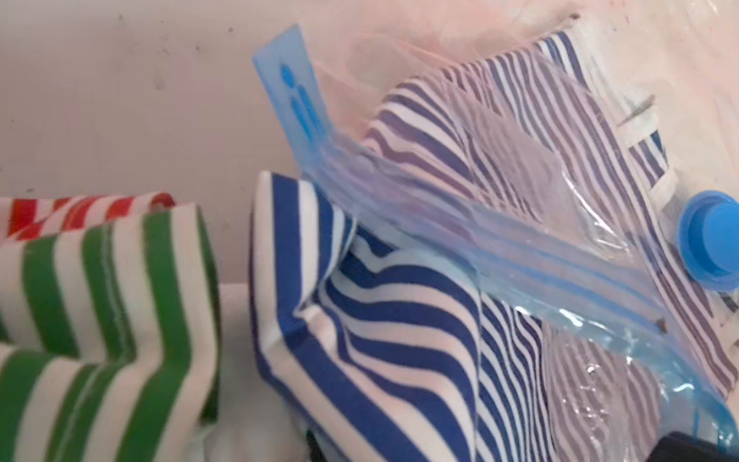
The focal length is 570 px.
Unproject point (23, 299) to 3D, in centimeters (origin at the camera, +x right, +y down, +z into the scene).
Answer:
(-5.5, 1.1, 10.0)

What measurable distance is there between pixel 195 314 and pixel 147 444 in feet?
0.067

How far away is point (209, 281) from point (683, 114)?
1.104 feet

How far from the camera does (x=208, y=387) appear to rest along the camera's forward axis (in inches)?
3.86

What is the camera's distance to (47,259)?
10.1 cm

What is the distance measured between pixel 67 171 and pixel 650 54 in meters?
0.316

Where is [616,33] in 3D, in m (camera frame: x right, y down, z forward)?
(0.147, -0.109, 0.323)

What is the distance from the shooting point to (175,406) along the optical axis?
3.78 inches

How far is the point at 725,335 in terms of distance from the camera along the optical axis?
0.305 metres

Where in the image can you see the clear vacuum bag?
(710, 42)

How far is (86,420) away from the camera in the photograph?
0.092 metres

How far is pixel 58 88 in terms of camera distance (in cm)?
18.5

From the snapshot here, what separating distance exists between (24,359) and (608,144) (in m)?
0.274

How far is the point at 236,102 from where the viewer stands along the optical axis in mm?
210

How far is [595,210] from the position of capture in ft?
0.880
